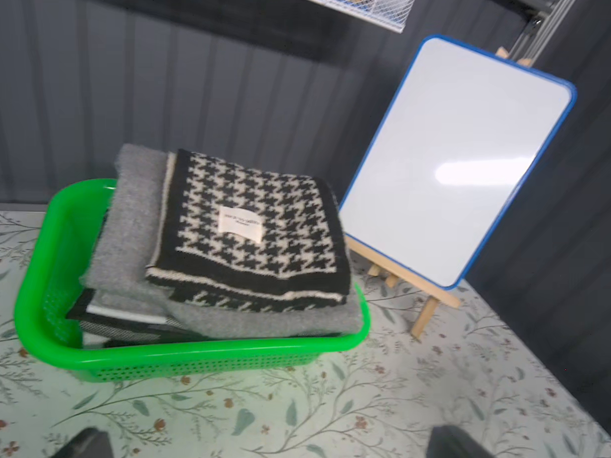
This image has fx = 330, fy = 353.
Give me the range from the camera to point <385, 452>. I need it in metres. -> 0.393 metres.
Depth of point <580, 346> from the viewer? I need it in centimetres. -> 63.6 centimetres.
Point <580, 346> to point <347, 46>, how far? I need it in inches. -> 24.8 inches.
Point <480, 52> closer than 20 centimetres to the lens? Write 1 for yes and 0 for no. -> 0
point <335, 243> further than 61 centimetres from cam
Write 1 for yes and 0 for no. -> 0
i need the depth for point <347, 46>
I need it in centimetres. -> 58.2 centimetres.
